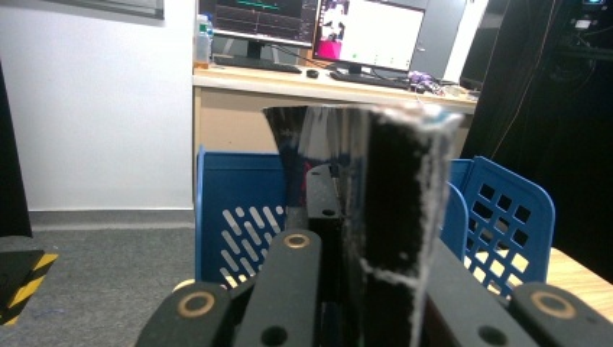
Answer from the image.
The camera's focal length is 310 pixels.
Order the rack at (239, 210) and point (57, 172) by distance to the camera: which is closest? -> the rack at (239, 210)
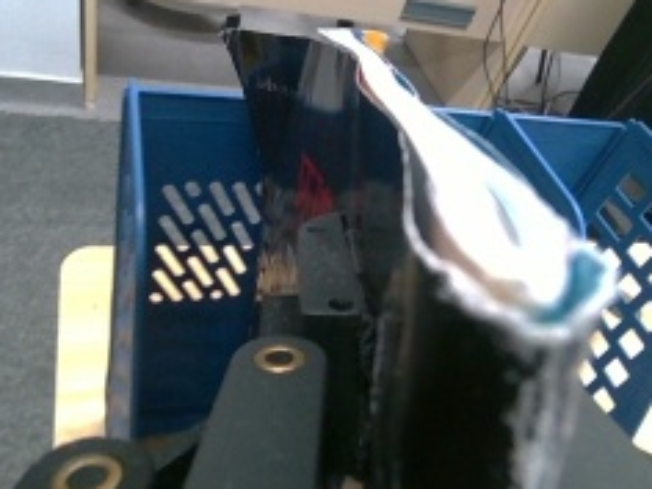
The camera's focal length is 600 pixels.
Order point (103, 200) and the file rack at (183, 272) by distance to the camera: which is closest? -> the file rack at (183, 272)
